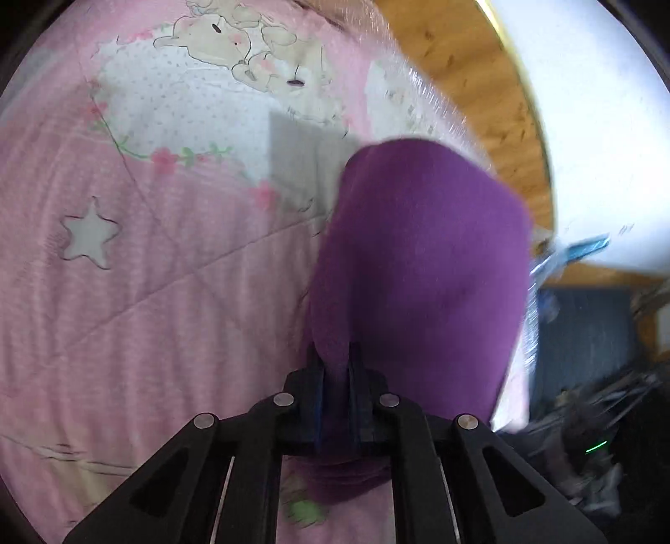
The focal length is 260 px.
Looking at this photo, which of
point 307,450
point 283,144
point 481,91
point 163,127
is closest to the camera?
point 307,450

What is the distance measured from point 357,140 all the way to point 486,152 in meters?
0.500

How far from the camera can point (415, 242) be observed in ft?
0.360

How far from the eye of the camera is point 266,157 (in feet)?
0.461

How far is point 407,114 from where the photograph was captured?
30.6 centimetres

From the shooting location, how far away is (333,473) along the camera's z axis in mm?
99

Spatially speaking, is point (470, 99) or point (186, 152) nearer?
point (186, 152)

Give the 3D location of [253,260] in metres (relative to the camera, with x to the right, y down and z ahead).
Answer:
(-0.041, -0.011, 0.129)

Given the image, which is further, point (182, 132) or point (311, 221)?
point (311, 221)

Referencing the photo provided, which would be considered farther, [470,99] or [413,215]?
[470,99]

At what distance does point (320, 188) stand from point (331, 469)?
0.551 ft

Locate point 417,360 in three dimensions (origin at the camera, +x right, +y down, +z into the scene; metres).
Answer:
(0.041, 0.039, 0.118)

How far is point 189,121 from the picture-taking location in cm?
10.7

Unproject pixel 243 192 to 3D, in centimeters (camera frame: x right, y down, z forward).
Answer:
(-4.9, -4.9, 12.8)

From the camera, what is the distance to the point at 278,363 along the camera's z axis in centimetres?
13.0

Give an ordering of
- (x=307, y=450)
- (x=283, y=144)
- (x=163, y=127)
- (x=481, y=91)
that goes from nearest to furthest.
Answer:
(x=307, y=450)
(x=163, y=127)
(x=283, y=144)
(x=481, y=91)

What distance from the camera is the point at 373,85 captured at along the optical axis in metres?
0.256

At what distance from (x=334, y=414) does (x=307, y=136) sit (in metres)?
0.176

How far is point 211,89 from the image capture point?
0.114m

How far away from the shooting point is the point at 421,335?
0.382ft

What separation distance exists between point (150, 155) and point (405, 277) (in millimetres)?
140

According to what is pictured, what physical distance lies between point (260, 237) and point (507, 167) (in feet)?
2.273

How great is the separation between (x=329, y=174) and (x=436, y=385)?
0.154 metres
